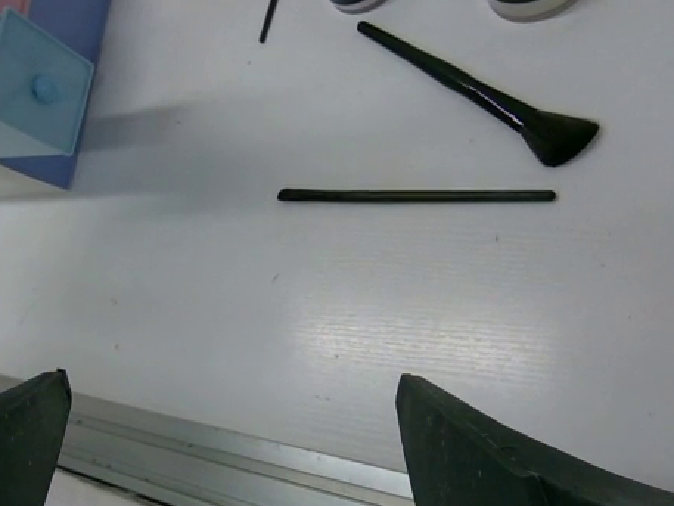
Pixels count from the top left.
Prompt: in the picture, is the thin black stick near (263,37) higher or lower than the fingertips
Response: higher

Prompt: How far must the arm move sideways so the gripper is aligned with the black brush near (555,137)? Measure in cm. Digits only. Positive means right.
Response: 16.5

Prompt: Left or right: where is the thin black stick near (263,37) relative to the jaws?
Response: right

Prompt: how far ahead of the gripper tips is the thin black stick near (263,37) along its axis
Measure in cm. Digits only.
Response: 36.8

